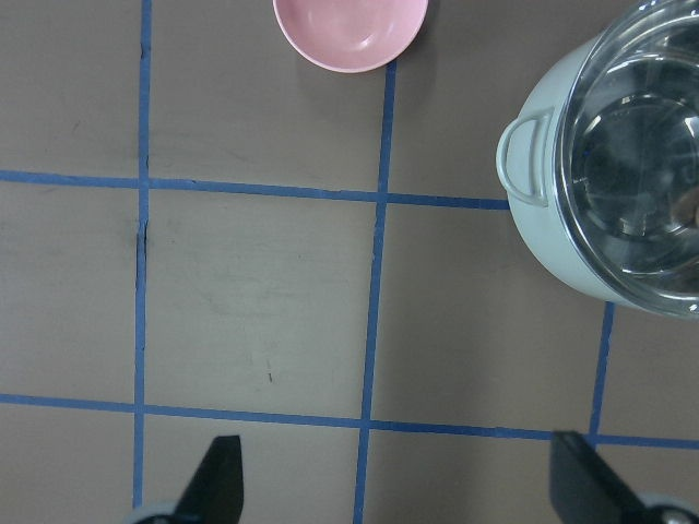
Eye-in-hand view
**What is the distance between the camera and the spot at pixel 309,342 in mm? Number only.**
521

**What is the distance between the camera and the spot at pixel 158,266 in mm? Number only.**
513

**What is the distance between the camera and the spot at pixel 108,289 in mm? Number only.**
517

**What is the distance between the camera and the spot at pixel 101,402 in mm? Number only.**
532

